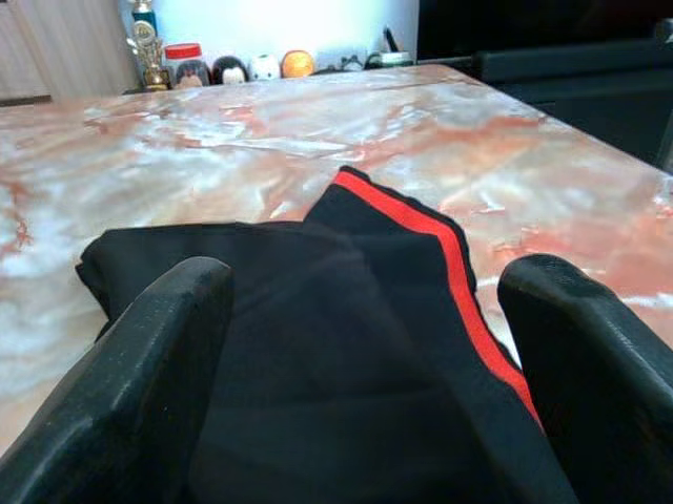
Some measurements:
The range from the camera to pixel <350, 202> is 0.26 m.
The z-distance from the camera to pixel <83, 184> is 0.38 m.
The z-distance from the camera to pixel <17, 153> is 0.47 m.
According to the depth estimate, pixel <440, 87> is 0.62 m from the camera.
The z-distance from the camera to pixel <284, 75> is 1.29 m.
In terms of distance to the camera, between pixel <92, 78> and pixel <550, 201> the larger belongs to pixel <92, 78>.
